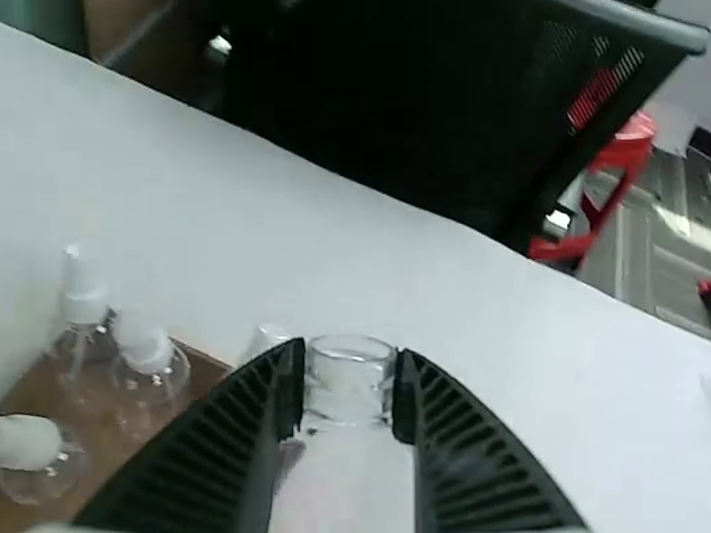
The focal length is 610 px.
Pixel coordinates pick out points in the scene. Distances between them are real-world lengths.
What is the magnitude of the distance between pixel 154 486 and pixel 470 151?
2.008 ft

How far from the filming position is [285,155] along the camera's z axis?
586 mm

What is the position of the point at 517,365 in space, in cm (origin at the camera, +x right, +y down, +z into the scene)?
(13.4, 8.2, 50.0)

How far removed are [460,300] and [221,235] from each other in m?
0.210

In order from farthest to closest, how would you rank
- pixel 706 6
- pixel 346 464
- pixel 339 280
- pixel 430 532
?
pixel 706 6
pixel 339 280
pixel 346 464
pixel 430 532

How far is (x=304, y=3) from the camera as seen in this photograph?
0.608 metres

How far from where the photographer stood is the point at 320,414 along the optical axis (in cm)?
13.4

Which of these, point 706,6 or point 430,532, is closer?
point 430,532

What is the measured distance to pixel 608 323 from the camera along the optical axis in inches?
21.75

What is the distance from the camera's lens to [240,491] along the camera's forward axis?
91 millimetres

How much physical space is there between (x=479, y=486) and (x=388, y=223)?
1.570ft

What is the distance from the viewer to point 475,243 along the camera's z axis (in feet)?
1.885

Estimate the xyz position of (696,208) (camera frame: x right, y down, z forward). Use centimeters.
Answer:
(112.1, -19.2, 198.7)

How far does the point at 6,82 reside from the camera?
557 millimetres

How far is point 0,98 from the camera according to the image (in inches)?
21.43

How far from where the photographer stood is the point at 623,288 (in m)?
1.660

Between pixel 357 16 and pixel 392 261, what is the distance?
0.783ft

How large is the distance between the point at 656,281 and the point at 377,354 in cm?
178.9

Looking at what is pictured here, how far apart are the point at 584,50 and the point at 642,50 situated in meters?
0.048

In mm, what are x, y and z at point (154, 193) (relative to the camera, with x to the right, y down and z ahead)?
(-169, -61, 521)

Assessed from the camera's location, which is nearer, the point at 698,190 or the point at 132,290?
the point at 132,290

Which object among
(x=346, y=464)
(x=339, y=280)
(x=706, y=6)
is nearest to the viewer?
(x=346, y=464)
